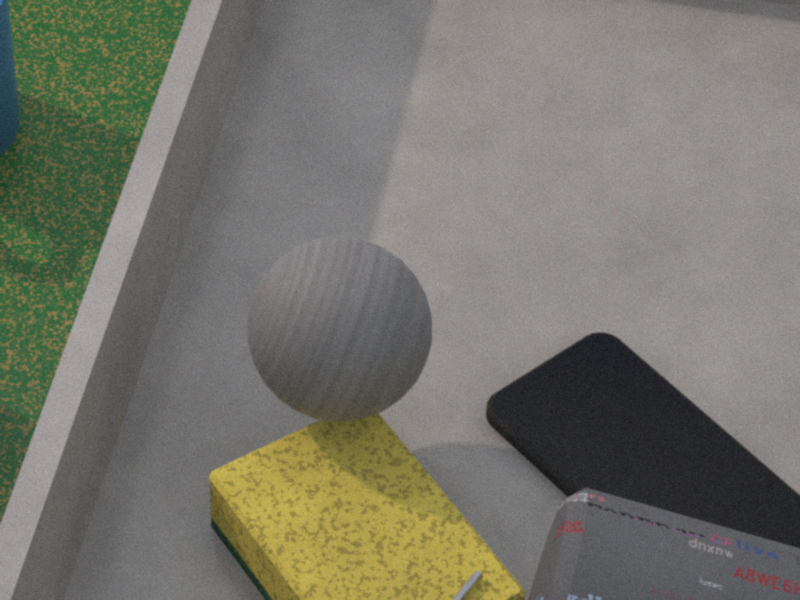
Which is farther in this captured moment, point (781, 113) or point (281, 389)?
point (781, 113)

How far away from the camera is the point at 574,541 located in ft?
3.00

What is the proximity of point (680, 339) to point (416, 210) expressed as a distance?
0.14 m

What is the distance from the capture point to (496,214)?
45.69 inches

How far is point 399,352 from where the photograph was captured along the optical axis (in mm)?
994

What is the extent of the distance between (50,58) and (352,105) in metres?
0.15

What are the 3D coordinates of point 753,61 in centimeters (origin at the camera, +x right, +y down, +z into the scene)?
(16.8, -11.3, 123.5)

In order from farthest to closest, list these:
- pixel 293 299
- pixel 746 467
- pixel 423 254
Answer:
1. pixel 423 254
2. pixel 746 467
3. pixel 293 299

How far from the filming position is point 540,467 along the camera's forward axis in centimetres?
105.8

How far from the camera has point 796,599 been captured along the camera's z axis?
2.998 ft

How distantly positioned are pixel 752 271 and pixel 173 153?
260 mm

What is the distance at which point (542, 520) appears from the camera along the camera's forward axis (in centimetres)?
104.5

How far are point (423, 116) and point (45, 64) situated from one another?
0.592 feet

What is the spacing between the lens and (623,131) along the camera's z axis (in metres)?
1.20

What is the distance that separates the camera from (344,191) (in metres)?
1.17

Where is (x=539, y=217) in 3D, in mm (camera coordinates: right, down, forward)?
(62, -37, 1160)

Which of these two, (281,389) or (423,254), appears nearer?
(281,389)

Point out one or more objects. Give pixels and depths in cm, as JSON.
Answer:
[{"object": "ball", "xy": [339, 329], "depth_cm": 98.4}]
